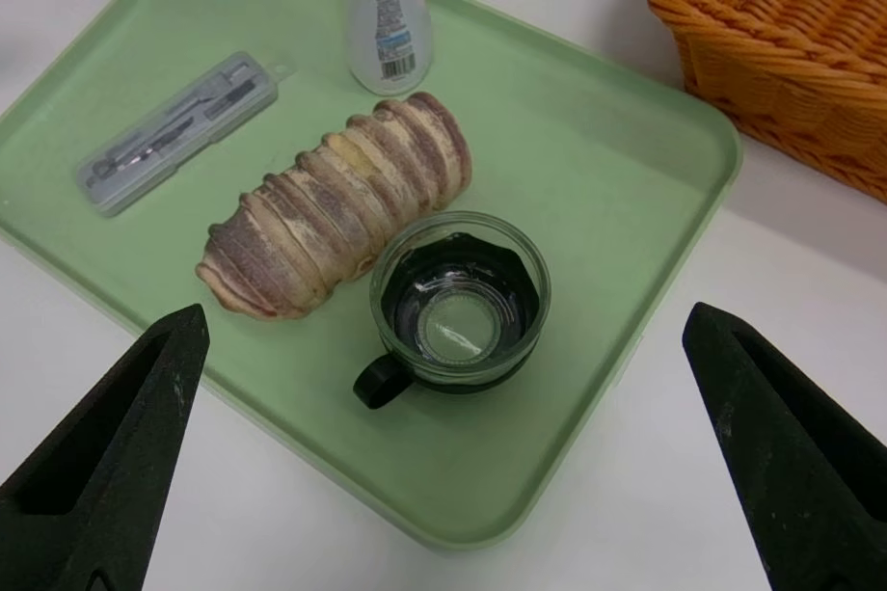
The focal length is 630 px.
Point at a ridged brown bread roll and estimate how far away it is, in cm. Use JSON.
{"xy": [305, 234], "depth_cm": 29.2}
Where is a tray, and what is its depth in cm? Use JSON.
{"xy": [604, 152], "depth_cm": 33.4}
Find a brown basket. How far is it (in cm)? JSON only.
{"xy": [858, 80], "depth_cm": 23.7}
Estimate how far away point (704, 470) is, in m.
0.28
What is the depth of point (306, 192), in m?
0.30
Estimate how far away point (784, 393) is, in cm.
9.4
